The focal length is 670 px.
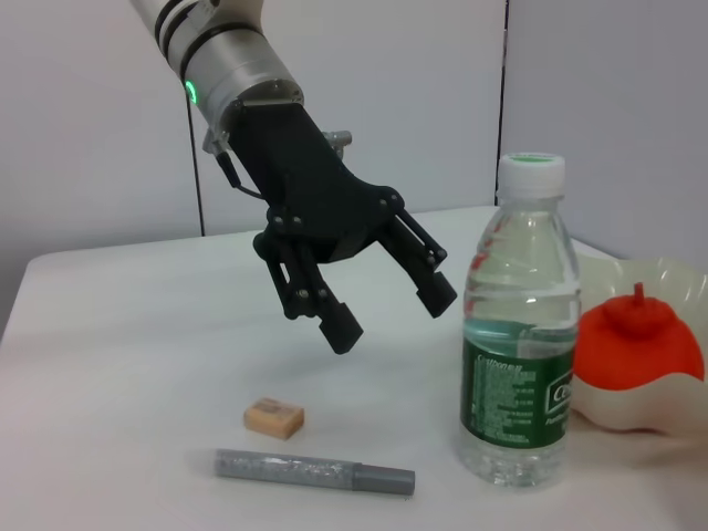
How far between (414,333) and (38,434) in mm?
284

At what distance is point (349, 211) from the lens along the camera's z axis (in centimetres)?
36.8

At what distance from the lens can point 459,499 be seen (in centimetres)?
36.1

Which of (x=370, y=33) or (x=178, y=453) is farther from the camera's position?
(x=370, y=33)

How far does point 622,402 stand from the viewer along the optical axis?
37.7cm

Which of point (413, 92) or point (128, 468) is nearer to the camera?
point (128, 468)

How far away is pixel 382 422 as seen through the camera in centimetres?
43.2

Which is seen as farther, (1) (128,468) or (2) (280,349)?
(2) (280,349)

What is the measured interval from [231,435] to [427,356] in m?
0.17

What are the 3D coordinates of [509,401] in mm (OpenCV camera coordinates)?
(76, 69, 347)

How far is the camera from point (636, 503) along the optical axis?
1.171ft

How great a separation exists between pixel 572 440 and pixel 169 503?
0.778 ft

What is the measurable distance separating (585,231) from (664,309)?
36.8 cm

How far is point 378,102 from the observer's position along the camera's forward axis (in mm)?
843

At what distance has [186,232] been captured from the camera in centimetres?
82.5

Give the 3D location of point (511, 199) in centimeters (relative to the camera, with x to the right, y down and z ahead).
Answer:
(7.3, -3.3, 32.7)

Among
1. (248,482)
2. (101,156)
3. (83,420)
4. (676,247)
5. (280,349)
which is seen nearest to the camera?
(248,482)

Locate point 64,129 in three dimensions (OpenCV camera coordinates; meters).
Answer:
(-0.325, -0.150, 0.741)

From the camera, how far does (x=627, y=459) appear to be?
394 millimetres

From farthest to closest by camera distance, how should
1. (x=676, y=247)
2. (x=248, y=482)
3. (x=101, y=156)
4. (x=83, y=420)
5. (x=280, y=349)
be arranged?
(x=101, y=156) > (x=676, y=247) > (x=280, y=349) > (x=83, y=420) > (x=248, y=482)

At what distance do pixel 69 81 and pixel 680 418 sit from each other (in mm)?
668

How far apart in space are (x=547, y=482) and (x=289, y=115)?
0.823 ft

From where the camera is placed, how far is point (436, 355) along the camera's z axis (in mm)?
519
